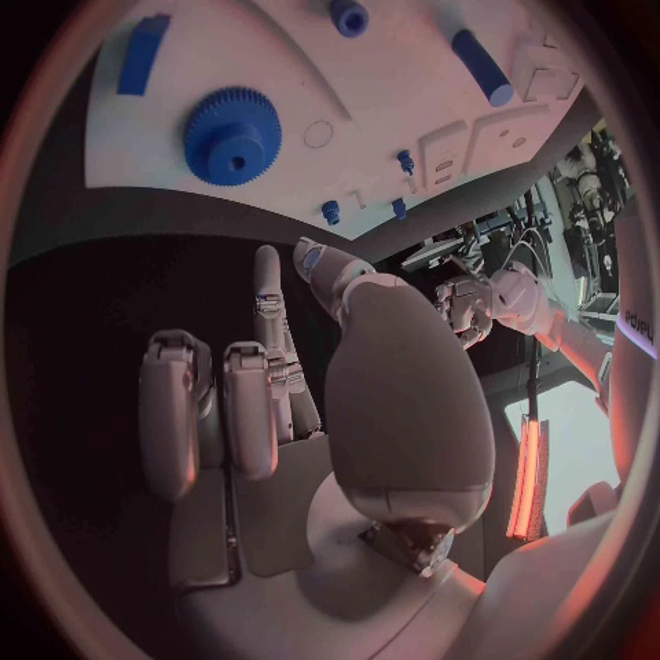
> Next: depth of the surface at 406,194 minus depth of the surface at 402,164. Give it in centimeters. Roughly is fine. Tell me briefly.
It's 9 centimetres deeper.
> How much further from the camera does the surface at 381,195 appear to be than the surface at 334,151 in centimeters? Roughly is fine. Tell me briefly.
About 10 centimetres further away.
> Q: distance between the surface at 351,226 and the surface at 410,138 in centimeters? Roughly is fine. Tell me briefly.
roughly 17 centimetres
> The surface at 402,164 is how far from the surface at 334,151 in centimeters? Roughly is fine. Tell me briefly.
About 8 centimetres.
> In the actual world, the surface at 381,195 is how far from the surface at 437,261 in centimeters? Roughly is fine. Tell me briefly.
Around 189 centimetres, point to point.
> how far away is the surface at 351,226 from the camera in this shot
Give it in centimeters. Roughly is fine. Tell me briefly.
Approximately 29 centimetres.
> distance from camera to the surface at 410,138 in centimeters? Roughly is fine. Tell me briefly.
Approximately 13 centimetres.
